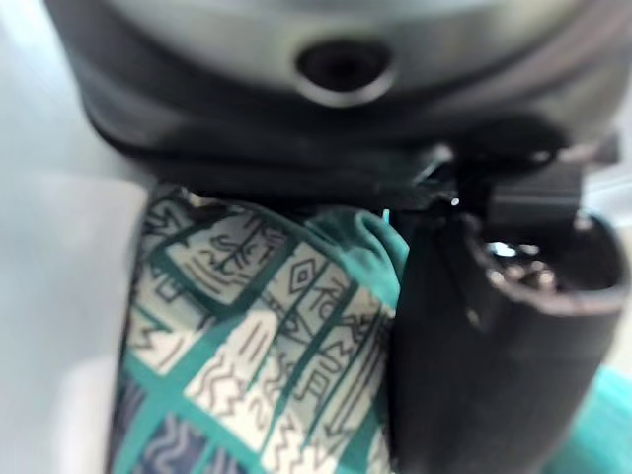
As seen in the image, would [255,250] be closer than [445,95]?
No

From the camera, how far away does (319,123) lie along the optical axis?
0.048m

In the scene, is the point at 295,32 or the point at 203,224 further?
the point at 203,224

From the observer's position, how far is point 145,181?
0.074 metres

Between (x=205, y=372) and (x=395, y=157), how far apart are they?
2.28 inches

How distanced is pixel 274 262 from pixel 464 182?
5.0 cm

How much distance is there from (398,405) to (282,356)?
31 millimetres

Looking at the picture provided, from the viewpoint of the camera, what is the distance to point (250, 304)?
2.85 inches

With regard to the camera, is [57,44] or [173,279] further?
[173,279]

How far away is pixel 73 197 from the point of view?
0.066 m

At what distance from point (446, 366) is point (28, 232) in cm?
8.6

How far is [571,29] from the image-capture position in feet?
0.120

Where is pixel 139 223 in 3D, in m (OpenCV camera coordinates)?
(-0.047, -0.007, 0.073)

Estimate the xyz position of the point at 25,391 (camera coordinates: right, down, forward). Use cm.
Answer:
(-5.4, 2.4, 5.0)

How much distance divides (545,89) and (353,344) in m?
0.064

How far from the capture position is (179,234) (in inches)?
2.97

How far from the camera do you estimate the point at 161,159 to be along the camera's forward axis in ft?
0.200

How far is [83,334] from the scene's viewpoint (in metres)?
0.059

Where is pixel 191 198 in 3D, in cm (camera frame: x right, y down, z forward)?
(-3.7, -1.5, 7.9)

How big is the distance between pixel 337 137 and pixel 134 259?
2.21 inches

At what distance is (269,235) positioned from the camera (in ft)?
0.269
